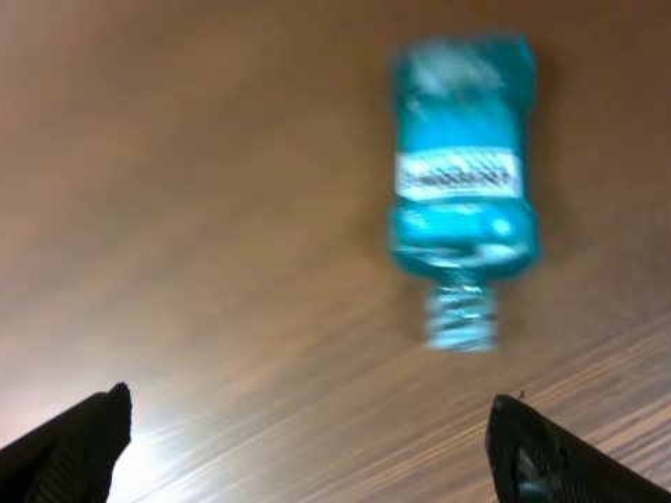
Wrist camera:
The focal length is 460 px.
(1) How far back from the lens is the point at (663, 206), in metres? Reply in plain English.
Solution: Relative to the camera, the point at (663, 206) sits at a depth of 0.240 metres.
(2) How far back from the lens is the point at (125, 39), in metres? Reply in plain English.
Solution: Relative to the camera, the point at (125, 39) sits at a depth of 0.354 metres.
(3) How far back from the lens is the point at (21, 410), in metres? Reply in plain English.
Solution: Relative to the camera, the point at (21, 410) sits at a depth of 0.304 metres.
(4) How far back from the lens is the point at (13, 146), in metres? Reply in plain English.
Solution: Relative to the camera, the point at (13, 146) sits at a depth of 0.360 metres.
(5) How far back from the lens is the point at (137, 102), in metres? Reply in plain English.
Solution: Relative to the camera, the point at (137, 102) sits at a depth of 0.337 metres.
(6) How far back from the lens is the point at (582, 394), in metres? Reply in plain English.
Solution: Relative to the camera, the point at (582, 394) sits at a depth of 0.230 metres.
